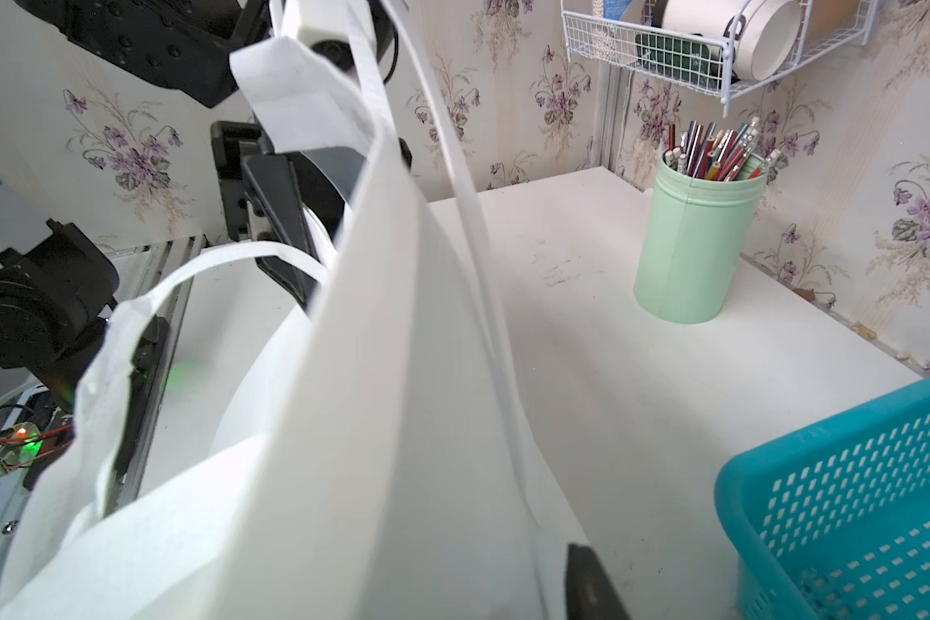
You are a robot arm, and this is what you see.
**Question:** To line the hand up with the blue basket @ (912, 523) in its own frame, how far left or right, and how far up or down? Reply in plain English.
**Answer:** It's 29.6 cm right and 17.1 cm down in the gripper's frame.

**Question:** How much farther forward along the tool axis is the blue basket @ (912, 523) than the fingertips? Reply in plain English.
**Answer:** 15.8 cm in the pointing direction.

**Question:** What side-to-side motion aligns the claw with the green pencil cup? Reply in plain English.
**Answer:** 17.7 cm right, roughly.

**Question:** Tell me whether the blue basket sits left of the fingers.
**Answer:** No

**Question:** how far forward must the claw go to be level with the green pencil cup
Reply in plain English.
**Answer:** That'd be 34.4 cm.

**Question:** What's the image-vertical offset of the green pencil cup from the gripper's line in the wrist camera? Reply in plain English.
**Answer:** Should be 0.3 cm up.

